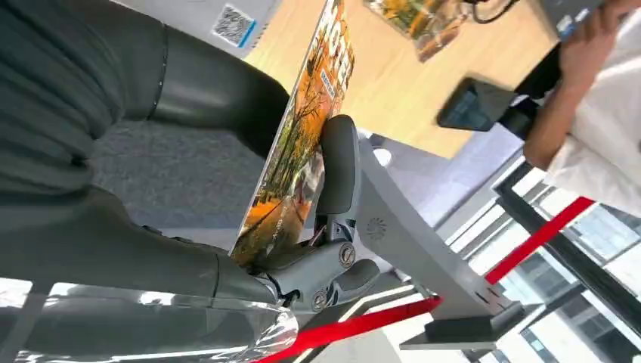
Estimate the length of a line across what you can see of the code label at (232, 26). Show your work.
Actual size ~ 2.4 cm
Edge pixels: (217, 17), (250, 36)
Size in the image = sqrt((250 - 217)**2 + (36 - 17)**2) = 38 px
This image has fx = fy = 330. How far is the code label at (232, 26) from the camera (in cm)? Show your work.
Depth = focal length * actual size / size in the image = 330 * 2.4 / 38 = 20.8 cm
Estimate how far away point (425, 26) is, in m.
0.331
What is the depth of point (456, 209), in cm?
310.6
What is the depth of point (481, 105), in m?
0.492
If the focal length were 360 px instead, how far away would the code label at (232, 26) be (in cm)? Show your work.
Depth = focal length * actual size / size in the image = 360 * 2.4 / 38 = 22.7 cm
